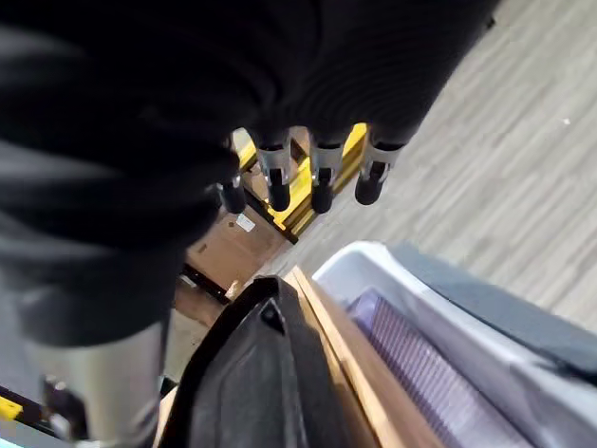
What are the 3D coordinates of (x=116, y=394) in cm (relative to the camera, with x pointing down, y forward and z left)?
(6.9, 11.4, 7.4)

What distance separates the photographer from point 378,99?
98 millimetres

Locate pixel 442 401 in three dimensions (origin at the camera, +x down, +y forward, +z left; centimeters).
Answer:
(12.8, 21.5, -10.4)

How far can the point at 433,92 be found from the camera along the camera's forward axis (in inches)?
3.96

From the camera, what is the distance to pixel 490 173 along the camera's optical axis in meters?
1.143

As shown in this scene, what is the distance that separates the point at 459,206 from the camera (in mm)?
1124

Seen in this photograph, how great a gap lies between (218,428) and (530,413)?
0.154 m

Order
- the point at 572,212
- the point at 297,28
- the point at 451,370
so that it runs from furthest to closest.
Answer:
1. the point at 572,212
2. the point at 451,370
3. the point at 297,28

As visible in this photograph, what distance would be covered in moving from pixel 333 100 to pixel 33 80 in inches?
2.99

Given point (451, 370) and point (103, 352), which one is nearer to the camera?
point (103, 352)

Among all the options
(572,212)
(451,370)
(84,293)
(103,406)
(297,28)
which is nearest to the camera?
(297,28)

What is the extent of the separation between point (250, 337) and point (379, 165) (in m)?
0.132

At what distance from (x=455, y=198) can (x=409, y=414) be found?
3.777 ft

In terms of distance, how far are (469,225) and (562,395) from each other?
1.038 metres

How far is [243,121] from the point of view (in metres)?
0.075

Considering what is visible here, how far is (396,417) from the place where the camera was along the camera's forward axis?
0.456ft

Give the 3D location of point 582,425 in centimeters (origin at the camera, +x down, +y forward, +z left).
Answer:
(7.7, 11.3, -10.9)

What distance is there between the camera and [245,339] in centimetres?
19.2

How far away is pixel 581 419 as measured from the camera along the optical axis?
0.370 ft

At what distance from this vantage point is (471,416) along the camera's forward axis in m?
0.197

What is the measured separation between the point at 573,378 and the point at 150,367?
0.178 metres

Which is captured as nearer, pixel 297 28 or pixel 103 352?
pixel 297 28

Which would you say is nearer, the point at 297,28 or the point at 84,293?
the point at 297,28
